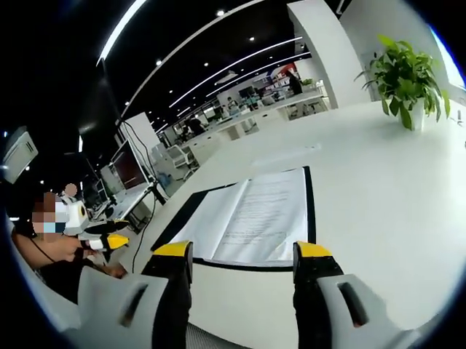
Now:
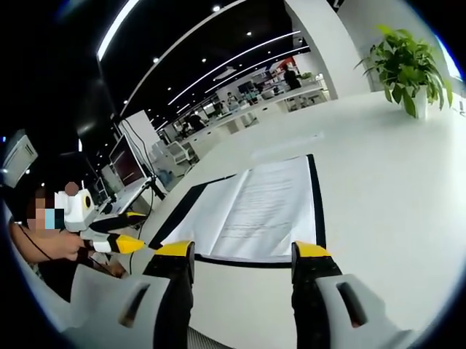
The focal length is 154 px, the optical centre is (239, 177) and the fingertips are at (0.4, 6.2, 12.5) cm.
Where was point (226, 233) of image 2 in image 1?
[226, 239]
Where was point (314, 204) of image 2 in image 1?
[308, 216]
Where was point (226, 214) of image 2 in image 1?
[227, 223]
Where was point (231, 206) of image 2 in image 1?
[231, 215]
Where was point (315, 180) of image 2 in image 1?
[310, 192]
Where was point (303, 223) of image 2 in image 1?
[297, 233]
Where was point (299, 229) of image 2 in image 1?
[293, 238]
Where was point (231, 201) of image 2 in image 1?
[231, 210]
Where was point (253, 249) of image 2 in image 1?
[251, 255]
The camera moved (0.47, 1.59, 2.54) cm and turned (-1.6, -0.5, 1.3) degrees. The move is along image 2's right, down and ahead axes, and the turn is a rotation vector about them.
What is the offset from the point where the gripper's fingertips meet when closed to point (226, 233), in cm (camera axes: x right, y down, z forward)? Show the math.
In image 1: (226, 239)
Lens distortion: small
Without the rotation = (226, 239) rotated by (1.6, 0.5, -1.3) degrees = (229, 234)
Parallax in x = 229 - 226 = 3 px, too small to triangulate
Depth ≈ 29.2 cm
Right of the camera ≈ -2.6 cm
Down from the camera ≈ 11.1 cm
Offset = (right, down, depth) - fingertips = (-2.6, 11.1, 29.2) - (0.4, 6.2, 12.5) = (-3.0, 4.9, 16.7) cm
Between the fingers? no
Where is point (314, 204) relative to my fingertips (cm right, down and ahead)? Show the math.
In image 1: (308, 216)
Lens distortion: small
Without the rotation = (308, 216) rotated by (1.6, 0.5, -1.3) degrees = (310, 210)
Parallax in y = 210 - 204 = 6 px, too small to triangulate
Depth ≈ 25.3 cm
Right of the camera ≈ 13.7 cm
Down from the camera ≈ 4.9 cm
Offset = (right, down, depth) - fingertips = (13.7, 4.9, 25.3) - (0.4, 6.2, 12.5) = (13.3, -1.3, 12.8) cm
Between the fingers? no
